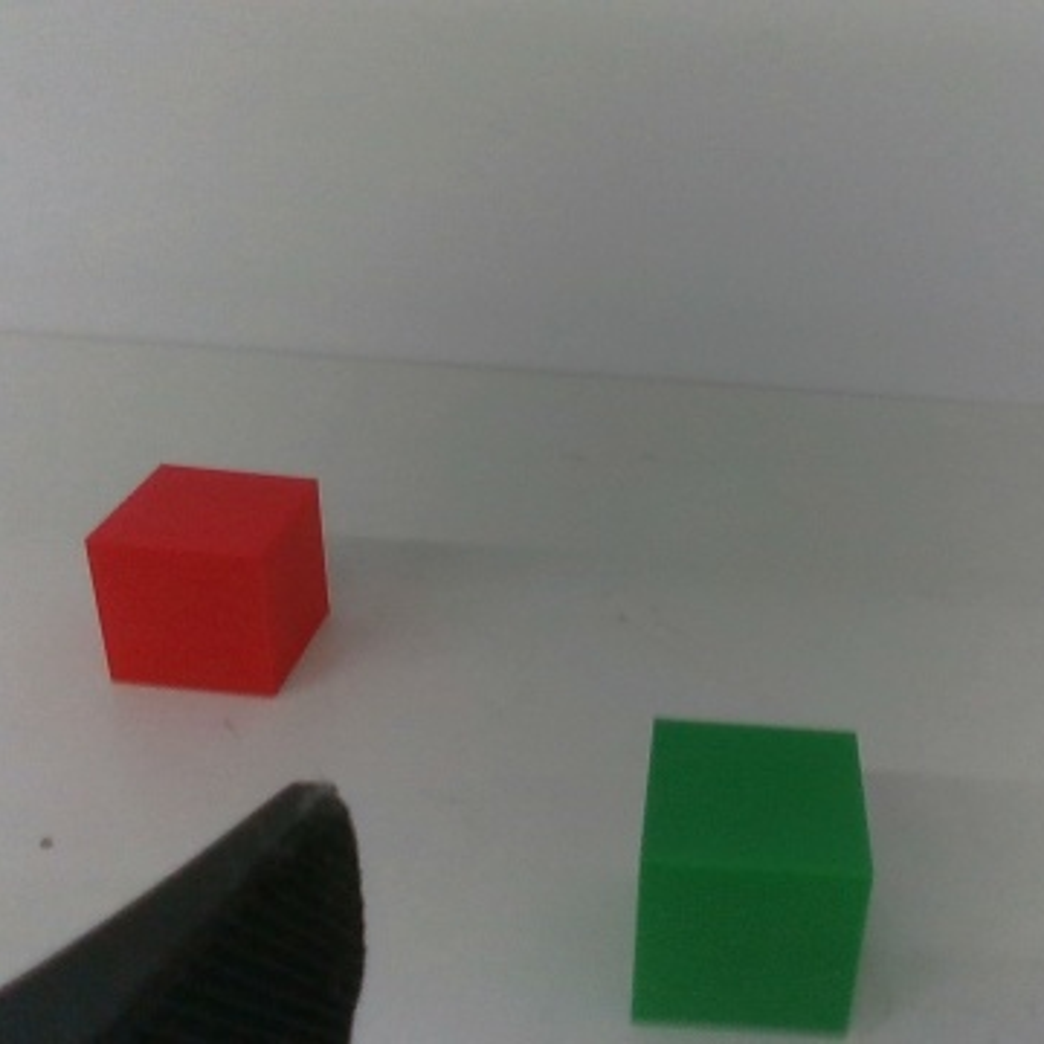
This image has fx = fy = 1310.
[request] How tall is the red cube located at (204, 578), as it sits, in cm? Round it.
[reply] 5cm.
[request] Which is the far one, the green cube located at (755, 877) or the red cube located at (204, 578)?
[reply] The red cube.
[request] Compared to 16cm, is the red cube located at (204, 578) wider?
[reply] No.
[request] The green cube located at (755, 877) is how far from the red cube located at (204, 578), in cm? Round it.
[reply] 19cm.
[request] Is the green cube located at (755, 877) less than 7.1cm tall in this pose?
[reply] Yes.
